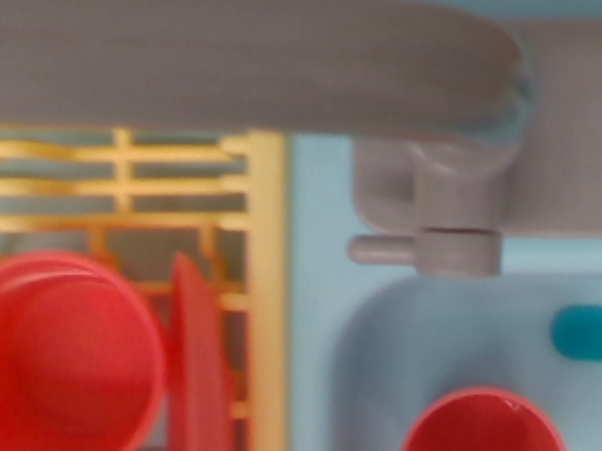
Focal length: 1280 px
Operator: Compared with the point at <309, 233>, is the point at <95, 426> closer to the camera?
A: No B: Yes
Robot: A
